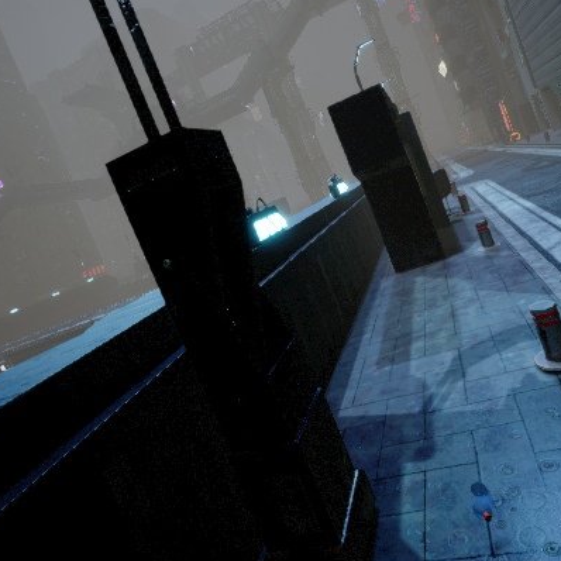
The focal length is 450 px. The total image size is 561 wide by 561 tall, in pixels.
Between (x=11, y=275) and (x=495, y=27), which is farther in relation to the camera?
(x=11, y=275)

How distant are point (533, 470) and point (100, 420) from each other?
2941 mm

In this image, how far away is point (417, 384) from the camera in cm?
509

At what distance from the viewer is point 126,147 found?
64.5m

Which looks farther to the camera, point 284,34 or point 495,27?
point 284,34

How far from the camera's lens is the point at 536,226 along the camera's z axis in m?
9.13

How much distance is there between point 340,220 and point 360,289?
154cm

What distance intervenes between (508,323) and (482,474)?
2.64 meters

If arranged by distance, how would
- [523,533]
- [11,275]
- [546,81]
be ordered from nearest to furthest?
1. [523,533]
2. [546,81]
3. [11,275]

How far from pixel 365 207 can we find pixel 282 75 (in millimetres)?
53058

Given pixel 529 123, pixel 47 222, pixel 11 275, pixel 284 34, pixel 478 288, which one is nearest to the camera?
pixel 478 288

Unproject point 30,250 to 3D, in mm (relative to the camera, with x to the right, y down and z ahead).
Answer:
(-35619, -4772, 65896)

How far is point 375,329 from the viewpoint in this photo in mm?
7241

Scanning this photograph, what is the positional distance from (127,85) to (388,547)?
11.3 ft

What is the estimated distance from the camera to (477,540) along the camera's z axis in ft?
9.75

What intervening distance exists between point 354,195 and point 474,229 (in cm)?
344

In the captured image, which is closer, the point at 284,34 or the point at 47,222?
the point at 284,34

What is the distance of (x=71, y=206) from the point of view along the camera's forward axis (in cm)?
7283

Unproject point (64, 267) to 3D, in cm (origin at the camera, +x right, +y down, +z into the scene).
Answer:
(-3197, -244, 6850)

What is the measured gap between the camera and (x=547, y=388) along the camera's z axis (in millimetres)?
4072

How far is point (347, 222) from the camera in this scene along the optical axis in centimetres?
1012

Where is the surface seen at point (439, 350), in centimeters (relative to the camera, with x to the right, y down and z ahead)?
(199, 83, 565)

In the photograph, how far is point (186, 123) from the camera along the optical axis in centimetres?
6018
